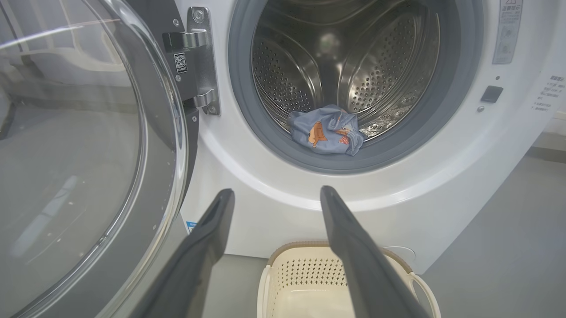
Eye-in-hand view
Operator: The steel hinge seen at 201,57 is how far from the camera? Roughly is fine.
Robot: 10 inches
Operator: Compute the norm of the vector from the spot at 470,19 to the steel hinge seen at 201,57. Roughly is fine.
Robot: 12 inches
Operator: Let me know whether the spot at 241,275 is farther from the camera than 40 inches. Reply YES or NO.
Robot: NO
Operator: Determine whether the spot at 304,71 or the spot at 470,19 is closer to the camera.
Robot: the spot at 470,19
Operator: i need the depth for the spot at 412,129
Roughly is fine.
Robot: 13 inches
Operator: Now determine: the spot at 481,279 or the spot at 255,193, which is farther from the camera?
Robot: the spot at 481,279
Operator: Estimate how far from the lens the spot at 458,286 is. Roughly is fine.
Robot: 19 inches
